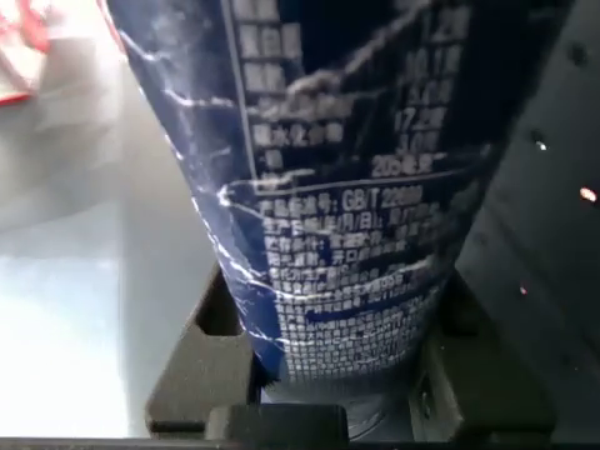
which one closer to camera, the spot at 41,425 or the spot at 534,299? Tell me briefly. The spot at 534,299 is the nearer one.
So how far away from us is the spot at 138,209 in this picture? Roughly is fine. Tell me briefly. I'd estimate 0.25 m.
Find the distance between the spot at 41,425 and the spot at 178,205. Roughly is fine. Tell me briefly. About 0.13 m apart.
